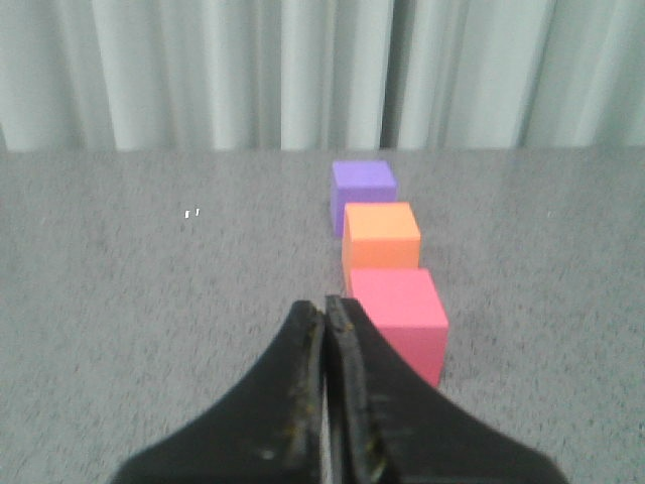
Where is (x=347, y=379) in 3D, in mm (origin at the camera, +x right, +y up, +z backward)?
(4, -28, -86)

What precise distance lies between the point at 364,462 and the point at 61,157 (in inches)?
27.78

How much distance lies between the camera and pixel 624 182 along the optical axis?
651 millimetres

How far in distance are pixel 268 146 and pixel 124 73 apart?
0.712 ft

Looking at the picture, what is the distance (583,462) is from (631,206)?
0.390 meters

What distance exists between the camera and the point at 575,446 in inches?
12.48

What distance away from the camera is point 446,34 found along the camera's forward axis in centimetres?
68.0

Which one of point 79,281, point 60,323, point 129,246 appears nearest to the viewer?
point 60,323

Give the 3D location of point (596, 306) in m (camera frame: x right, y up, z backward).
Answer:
(0.238, -0.076, -0.436)

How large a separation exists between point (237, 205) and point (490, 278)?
0.941ft

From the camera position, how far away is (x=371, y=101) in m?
0.698

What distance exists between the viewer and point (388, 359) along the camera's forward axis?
0.290 ft

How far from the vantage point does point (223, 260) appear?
47.8 centimetres

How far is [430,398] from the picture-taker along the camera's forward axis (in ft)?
0.248

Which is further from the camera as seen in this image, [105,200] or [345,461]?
[105,200]

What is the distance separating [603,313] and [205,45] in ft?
1.800

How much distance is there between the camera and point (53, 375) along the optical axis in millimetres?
352

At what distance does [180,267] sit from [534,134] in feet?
1.932

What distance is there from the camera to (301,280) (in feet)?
1.492

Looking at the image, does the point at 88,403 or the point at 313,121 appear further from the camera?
the point at 313,121

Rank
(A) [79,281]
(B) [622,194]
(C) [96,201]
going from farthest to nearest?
(B) [622,194], (C) [96,201], (A) [79,281]

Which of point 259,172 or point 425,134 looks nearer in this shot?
point 259,172

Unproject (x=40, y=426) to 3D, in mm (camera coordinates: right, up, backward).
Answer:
(-180, -131, -317)
